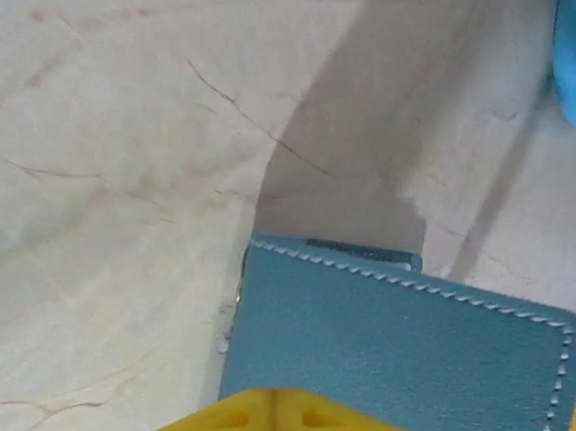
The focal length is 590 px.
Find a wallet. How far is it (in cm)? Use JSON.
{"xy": [477, 370], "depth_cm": 10.8}
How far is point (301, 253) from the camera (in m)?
0.14
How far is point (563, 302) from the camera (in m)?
0.32
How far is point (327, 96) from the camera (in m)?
0.17
